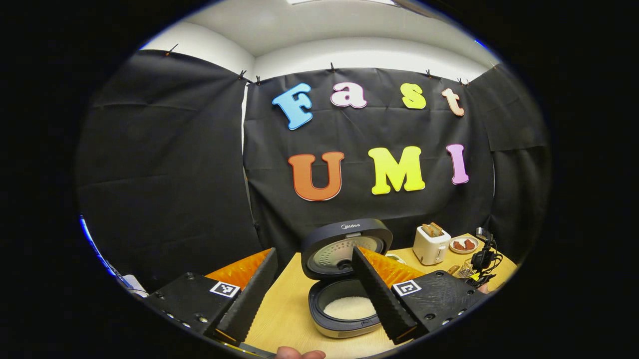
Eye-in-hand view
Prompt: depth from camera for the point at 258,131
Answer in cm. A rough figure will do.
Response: 90

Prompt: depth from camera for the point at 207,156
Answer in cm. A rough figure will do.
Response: 66

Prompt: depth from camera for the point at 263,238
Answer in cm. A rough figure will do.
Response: 93

